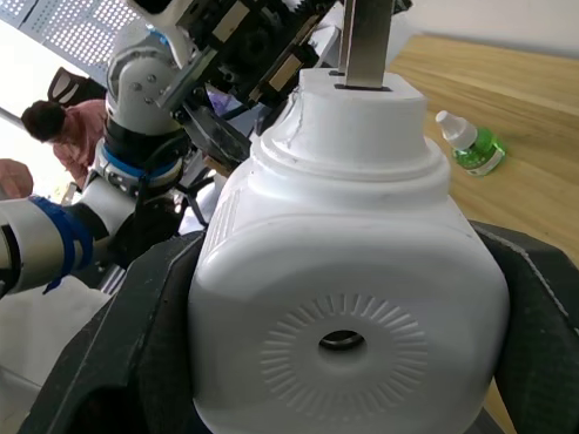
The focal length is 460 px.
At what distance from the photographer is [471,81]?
514mm

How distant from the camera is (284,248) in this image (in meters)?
0.07

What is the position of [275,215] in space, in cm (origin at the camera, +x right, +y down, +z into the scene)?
(-0.2, 0.0, 7.3)

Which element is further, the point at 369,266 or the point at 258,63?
the point at 258,63

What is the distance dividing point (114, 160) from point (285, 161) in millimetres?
295

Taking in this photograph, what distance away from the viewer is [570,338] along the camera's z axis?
0.06 metres

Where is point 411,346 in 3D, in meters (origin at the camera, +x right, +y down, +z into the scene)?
(0.021, 0.022, 0.079)

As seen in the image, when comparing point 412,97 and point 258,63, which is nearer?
point 412,97

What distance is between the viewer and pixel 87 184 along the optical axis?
37.2cm

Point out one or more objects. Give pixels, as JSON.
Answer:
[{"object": "person", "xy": [36, 123]}]

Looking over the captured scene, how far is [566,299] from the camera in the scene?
66 millimetres

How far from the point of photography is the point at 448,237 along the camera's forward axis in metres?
0.07

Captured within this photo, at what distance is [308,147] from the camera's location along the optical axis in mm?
75

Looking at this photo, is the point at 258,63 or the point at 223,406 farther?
the point at 258,63

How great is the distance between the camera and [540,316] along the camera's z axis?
0.227ft

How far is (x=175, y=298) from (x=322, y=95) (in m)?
0.04

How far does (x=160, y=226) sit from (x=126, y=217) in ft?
0.10

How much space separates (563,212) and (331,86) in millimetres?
349
